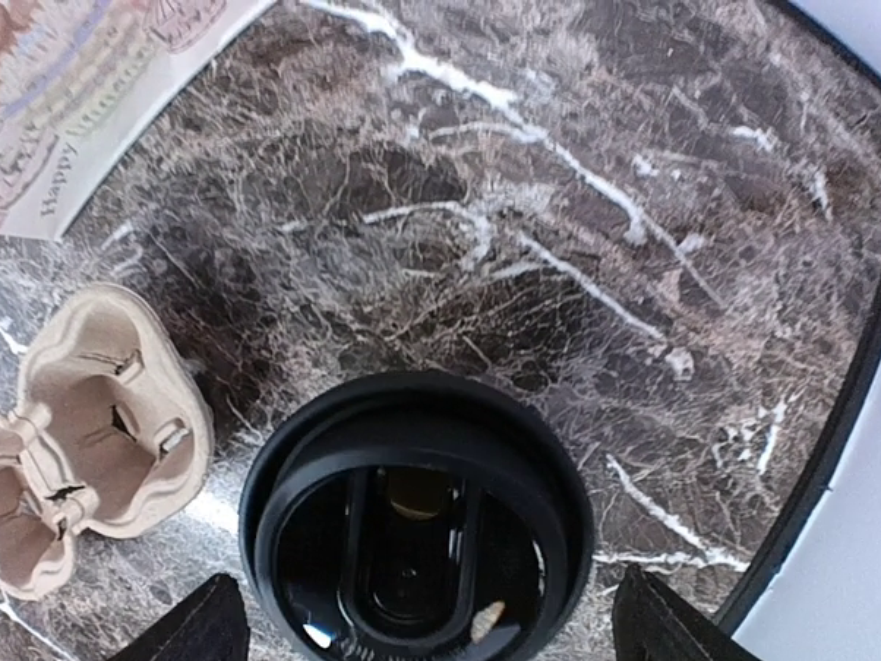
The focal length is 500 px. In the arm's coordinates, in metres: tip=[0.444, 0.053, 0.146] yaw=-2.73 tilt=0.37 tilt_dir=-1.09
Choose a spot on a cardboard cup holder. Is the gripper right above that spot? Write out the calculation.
Cardboard cup holder: pixel (78, 424)
Spot straight below the gripper: (433, 580)
Offset right in the picture ≈ -0.181 m
Offset up in the picture ≈ 0.009 m
Picture right, in the arm's axes = (cos(yaw), sin(yaw)) = (cos(-2.73), sin(-2.73)) = (-0.916, -0.400)
Picture up, in the arm's axes = (-sin(yaw), cos(yaw)) = (0.400, -0.916)
Move = offset right · picture right + offset up · picture up = -0.181 · (-0.916, -0.400) + 0.009 · (0.400, -0.916) = (0.169, 0.064) m
New position = tip + move = (0.444, 0.053) + (0.169, 0.064) = (0.613, 0.117) m
Distance to move = √(0.169² + 0.064²) = 0.181 m
Lined up (within 0.02 m)? 0.181 ≥ 0.02, so no
